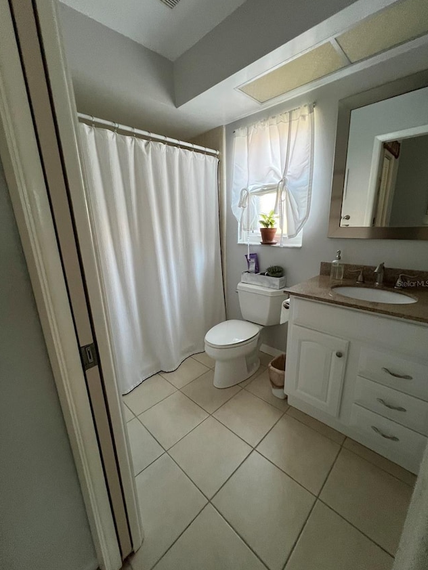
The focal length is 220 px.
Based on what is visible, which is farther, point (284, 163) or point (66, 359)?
point (284, 163)

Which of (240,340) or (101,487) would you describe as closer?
(101,487)

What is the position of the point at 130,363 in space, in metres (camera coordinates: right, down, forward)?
(-0.66, 0.62, 1.75)

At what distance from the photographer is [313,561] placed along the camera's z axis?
86cm

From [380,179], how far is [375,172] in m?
0.05

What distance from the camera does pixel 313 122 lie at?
1.50m

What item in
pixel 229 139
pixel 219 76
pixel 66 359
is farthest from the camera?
pixel 229 139

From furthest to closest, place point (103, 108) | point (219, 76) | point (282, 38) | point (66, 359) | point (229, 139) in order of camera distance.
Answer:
point (229, 139), point (103, 108), point (219, 76), point (282, 38), point (66, 359)

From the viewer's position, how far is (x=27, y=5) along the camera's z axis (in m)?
0.44

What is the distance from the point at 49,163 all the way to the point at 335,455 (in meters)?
1.77

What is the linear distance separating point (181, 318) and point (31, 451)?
1.48 metres

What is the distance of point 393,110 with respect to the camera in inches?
50.4

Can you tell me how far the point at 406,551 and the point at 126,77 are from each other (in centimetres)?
221

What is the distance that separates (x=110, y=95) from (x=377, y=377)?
2.28 metres

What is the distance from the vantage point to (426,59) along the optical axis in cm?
114

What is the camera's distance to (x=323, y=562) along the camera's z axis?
0.86m

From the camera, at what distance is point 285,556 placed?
2.89ft

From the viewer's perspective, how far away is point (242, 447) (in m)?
1.30

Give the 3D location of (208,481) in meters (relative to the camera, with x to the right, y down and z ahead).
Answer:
(-0.03, 1.00, 1.13)

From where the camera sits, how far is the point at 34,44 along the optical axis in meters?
0.46

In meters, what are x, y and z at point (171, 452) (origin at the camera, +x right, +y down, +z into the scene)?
(-0.24, 0.96, 1.28)

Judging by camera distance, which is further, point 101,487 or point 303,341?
point 303,341

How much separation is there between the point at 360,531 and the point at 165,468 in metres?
0.92
